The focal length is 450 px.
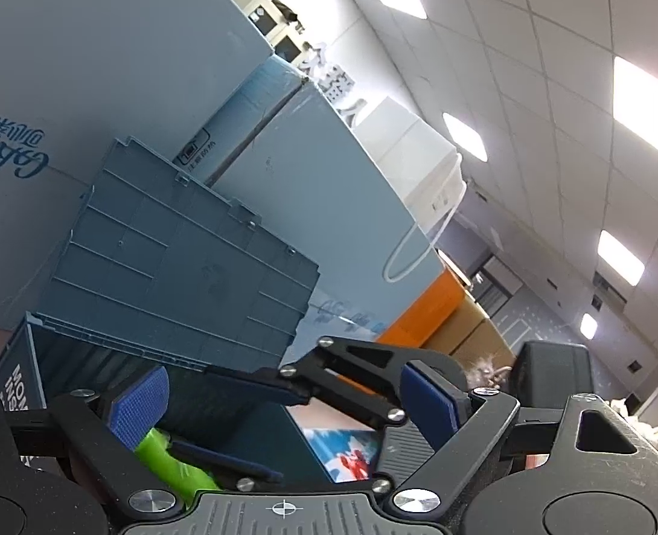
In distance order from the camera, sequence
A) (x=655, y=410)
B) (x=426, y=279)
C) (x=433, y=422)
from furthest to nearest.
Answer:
(x=655, y=410) > (x=426, y=279) > (x=433, y=422)

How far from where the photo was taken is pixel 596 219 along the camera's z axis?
3.752 metres

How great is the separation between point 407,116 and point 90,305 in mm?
407

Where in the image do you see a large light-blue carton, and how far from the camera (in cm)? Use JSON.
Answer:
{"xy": [14, 55], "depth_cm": 15.8}

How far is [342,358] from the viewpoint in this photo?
24.0cm

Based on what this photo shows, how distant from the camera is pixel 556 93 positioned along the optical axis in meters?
2.801

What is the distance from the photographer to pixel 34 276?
0.257 m

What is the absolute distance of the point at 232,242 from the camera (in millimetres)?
275

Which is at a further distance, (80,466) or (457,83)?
(457,83)

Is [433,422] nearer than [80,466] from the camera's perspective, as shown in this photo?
No

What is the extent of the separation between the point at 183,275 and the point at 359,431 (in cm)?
52.9

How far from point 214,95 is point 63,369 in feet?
0.601

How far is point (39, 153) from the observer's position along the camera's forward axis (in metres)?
0.204

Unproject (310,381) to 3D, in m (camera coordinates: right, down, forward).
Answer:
(-0.009, 0.059, 0.230)

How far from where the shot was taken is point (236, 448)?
343 mm

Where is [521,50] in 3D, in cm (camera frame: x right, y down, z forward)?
(138.3, -150.2, 269.9)

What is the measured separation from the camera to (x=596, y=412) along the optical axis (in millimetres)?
82

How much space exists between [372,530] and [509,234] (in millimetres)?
6411

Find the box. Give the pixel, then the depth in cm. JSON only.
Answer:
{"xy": [17, 381], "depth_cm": 16.7}
